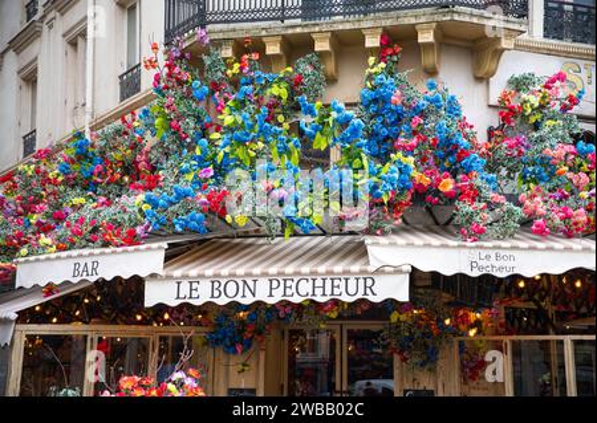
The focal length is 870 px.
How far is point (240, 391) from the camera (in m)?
10.695
